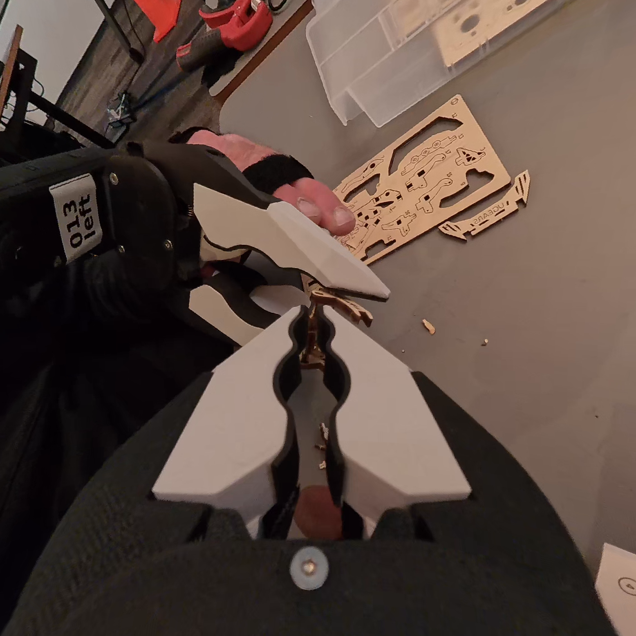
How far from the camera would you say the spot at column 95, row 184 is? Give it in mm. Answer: approximately 177 mm
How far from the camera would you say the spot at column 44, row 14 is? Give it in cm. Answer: approximately 349.2 cm
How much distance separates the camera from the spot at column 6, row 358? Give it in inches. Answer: approximately 9.8 in
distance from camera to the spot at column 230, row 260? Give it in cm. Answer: approximately 20.6 cm
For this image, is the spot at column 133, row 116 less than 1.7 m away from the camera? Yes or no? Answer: no
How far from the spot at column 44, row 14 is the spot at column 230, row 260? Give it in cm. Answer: approximately 517.9 cm
